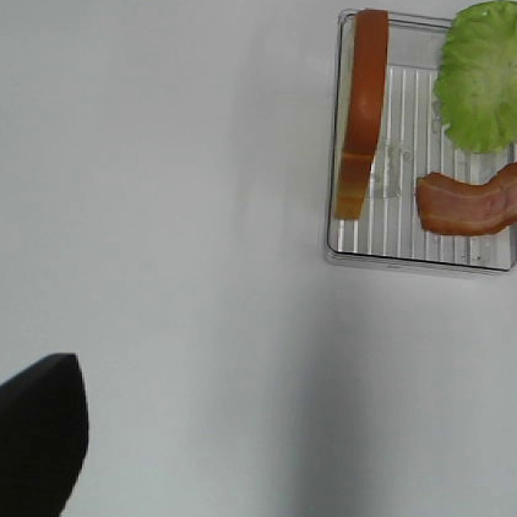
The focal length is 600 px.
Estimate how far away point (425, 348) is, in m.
0.439
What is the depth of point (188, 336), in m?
0.421
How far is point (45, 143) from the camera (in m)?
0.447
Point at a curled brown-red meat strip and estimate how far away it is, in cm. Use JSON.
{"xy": [455, 206], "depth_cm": 46.5}
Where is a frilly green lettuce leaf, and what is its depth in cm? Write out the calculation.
Pixel: (506, 67)
Edge pixels: (504, 0), (504, 147)
Span in the image = 147 - 0 = 147 px
Actual span ≈ 10.1 cm
Distance from the camera = focal length · actual span / span in the image = 600 · 10.1 / 147 = 41.2 cm
